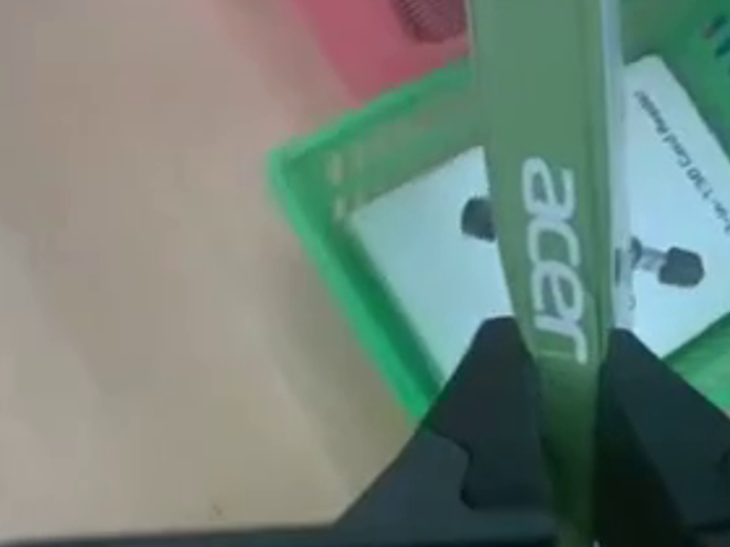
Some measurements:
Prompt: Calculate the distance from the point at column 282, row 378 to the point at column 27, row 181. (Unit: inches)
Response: 3.8 in

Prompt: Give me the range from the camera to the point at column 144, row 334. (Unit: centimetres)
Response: 25.9 cm

